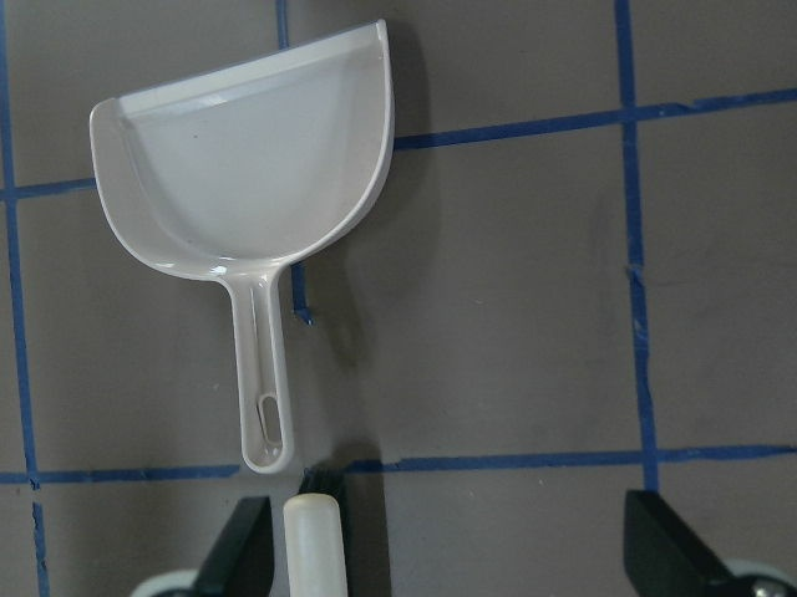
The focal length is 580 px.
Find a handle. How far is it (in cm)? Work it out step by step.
Pixel: (267, 428)
Opposite edges: (251, 276), (275, 472)
Apparent size = √((275 - 251)² + (472 - 276)²) = 197 px
True size ≈ 13.9 cm
Distance from the camera = focal length × true size / apparent size = 580 × 13.9 / 197 = 40.9 cm
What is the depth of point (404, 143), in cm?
42.7
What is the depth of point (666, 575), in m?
0.122
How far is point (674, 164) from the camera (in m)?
0.400
